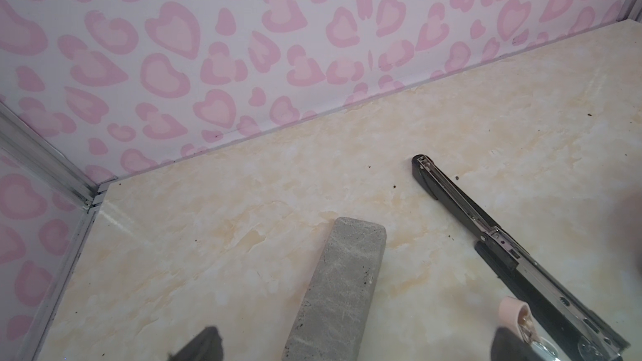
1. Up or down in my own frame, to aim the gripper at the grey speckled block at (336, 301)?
Down
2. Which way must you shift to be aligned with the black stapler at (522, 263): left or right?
Right
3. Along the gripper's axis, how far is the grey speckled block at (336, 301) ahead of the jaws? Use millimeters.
144mm
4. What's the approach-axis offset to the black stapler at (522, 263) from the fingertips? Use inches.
6.3in
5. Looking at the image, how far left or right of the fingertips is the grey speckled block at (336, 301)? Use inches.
0.6in to the left
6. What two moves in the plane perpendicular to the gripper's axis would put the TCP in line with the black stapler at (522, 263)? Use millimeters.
178mm to the right, 111mm down
